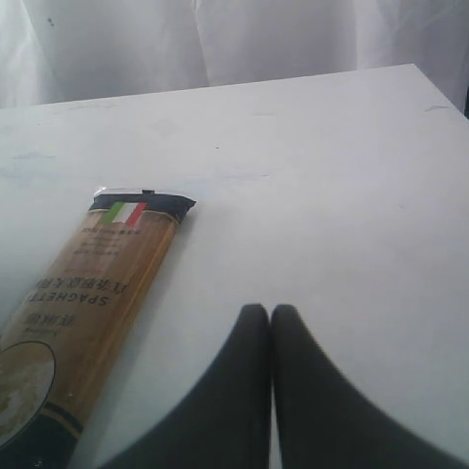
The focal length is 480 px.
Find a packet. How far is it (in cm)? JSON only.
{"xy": [86, 313], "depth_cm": 31.5}
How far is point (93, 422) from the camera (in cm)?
28.8
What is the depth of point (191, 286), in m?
0.374
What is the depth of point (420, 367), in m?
0.302
